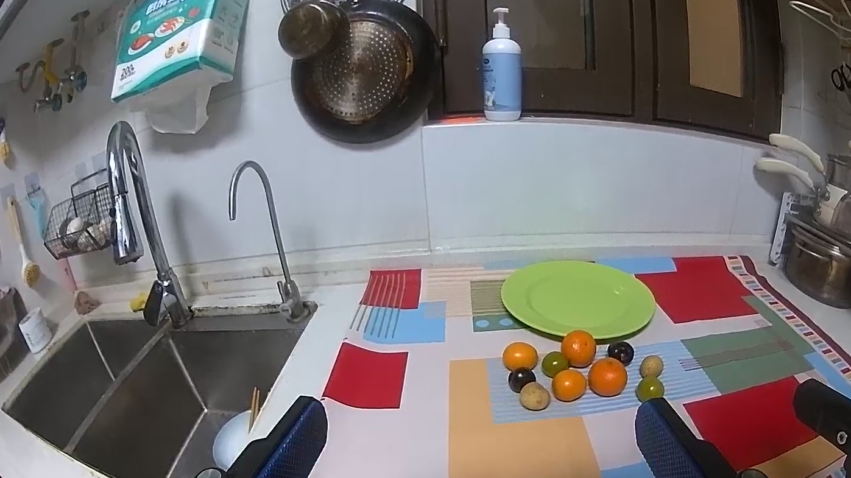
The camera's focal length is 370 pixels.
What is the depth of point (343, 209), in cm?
57.7
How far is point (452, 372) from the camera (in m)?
0.410
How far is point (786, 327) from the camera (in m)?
0.440
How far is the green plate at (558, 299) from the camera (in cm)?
52.6
